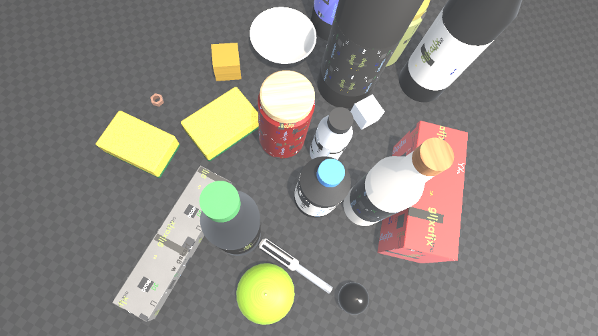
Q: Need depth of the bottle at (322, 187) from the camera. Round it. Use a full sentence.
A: The camera's distance to the bottle at (322, 187) comes out to 40 cm.
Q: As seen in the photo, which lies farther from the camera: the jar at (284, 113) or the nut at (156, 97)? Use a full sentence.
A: Between the nut at (156, 97) and the jar at (284, 113), the one that lies farther from the camera is the nut.
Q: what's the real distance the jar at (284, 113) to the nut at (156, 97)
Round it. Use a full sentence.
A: distance from the jar at (284, 113) to the nut at (156, 97) is roughly 24 cm
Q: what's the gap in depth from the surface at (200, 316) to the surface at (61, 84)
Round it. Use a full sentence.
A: The depth gap between the surface at (200, 316) and the farther surface at (61, 84) is 7 cm.
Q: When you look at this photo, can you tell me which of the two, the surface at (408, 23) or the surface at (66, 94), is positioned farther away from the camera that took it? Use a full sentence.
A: Between the surface at (408, 23) and the surface at (66, 94), the object deeper in the scene is the surface at (66, 94).
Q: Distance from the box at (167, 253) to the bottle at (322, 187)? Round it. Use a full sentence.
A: The direct distance between the bottle at (322, 187) and the box at (167, 253) works out to 21 cm.
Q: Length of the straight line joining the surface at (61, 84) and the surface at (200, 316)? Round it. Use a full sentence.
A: The straight-line distance between the surface at (61, 84) and the surface at (200, 316) is 40 cm.
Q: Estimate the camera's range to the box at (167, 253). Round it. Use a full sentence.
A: The camera is separated from the box at (167, 253) by 44 cm.
